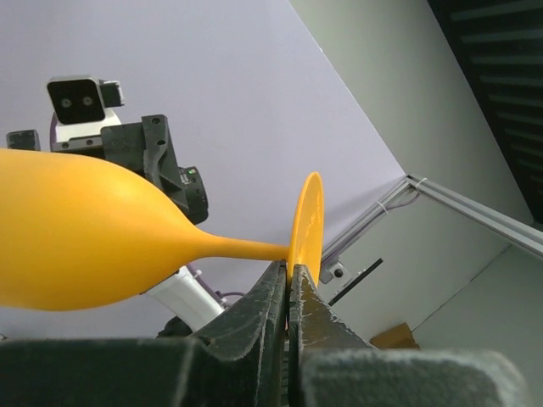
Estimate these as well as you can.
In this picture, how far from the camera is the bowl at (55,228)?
0.16 m
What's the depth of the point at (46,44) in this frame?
0.72 m
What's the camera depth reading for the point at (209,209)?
0.85 m
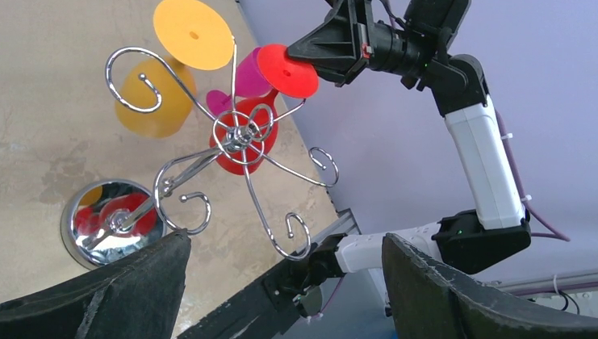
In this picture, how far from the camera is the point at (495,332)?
0.06 m
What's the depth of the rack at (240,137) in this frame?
0.32 m
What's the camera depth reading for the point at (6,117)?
0.48 m
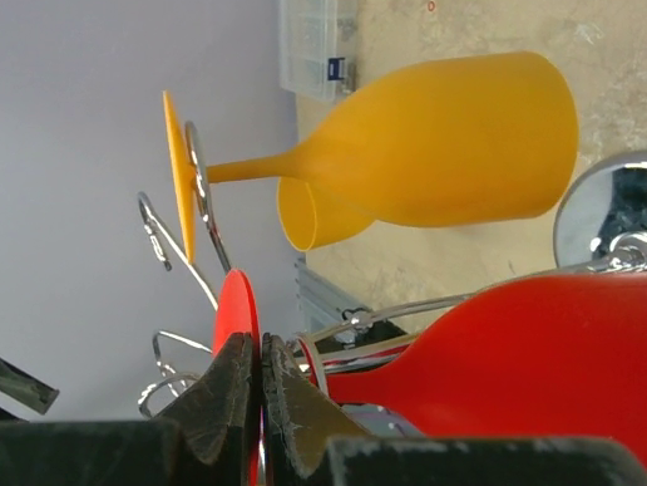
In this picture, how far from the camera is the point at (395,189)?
0.24 m
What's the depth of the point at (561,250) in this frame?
0.46 m
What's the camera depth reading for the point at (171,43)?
0.76 m
